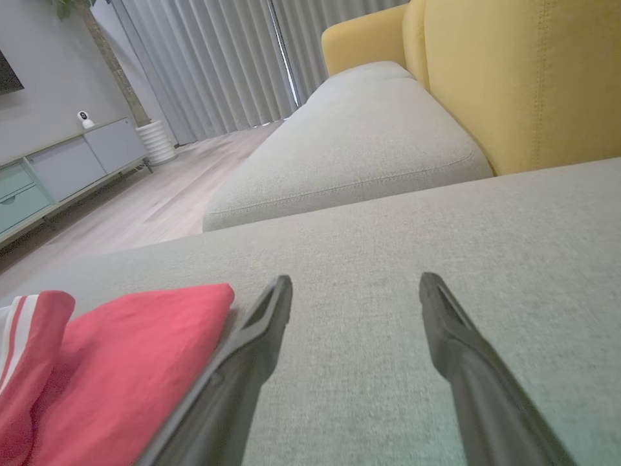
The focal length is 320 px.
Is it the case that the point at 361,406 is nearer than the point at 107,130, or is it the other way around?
the point at 361,406

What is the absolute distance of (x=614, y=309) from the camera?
145mm

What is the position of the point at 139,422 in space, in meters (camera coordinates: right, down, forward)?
(-0.083, 0.092, 0.157)

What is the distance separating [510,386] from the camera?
0.197ft

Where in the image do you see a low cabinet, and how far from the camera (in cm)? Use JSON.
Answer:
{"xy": [15, 188], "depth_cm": 202.9}

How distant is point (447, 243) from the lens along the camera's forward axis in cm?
23.7

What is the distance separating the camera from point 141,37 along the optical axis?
3.585m

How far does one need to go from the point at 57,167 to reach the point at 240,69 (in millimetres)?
2014

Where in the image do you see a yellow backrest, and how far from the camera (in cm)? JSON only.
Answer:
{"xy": [570, 72], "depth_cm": 36.1}

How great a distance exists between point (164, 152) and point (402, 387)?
3638mm

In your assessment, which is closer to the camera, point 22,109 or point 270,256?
point 270,256

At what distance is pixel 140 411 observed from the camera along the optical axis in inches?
6.32

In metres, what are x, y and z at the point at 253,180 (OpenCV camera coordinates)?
(-0.110, -0.100, 0.653)

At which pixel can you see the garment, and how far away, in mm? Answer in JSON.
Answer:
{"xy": [125, 375], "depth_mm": 183}

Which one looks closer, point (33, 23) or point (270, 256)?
point (270, 256)

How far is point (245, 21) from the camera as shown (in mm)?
3334

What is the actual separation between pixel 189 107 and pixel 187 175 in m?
1.607

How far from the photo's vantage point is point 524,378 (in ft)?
0.434

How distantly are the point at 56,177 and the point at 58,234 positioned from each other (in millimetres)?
379

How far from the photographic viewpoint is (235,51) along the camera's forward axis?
3.478m
